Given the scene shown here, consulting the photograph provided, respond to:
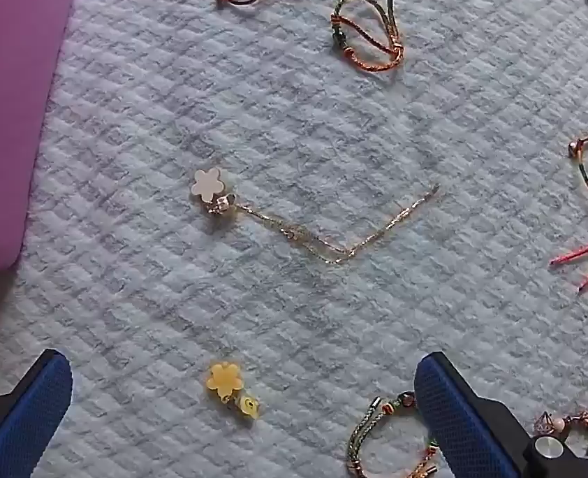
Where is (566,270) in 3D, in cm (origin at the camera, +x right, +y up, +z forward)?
(18.0, -2.1, 24.1)

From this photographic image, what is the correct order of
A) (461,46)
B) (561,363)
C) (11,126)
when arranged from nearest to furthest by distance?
(11,126) → (561,363) → (461,46)

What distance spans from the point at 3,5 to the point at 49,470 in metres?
0.283

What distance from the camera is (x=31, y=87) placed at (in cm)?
22.1

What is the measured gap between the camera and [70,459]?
0.701 ft

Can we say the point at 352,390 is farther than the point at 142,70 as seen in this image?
No

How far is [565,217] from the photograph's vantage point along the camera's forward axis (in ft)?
0.810

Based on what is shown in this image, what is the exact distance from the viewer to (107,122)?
0.245 meters

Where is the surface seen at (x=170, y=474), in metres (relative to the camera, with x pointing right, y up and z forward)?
(-0.069, -0.138, 0.216)

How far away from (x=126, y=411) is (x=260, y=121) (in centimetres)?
18.9

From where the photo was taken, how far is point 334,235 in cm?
23.7

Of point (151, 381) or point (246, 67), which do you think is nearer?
point (151, 381)

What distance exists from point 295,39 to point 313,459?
25.6 cm

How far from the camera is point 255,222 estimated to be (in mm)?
239

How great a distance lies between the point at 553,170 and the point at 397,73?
4.92 inches

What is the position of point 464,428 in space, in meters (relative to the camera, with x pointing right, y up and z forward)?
(0.040, -0.043, 0.086)

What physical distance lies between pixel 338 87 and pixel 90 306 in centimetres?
19.9

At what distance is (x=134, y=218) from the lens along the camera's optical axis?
237 mm

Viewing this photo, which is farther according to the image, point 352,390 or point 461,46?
point 461,46

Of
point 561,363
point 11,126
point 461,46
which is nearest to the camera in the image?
point 11,126

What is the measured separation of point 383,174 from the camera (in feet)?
0.800

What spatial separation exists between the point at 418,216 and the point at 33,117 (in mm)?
248

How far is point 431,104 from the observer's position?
252 millimetres
